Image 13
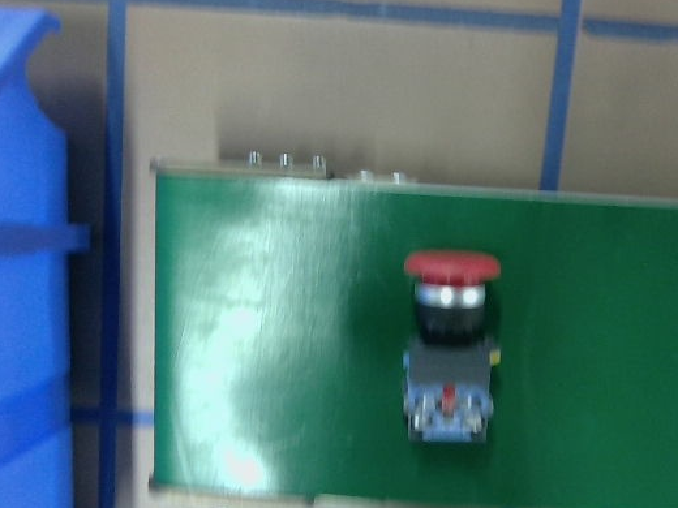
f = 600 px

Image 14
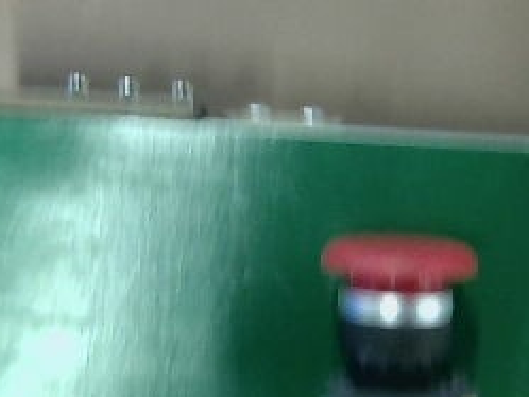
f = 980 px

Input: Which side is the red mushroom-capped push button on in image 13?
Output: right
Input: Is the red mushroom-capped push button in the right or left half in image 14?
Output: right
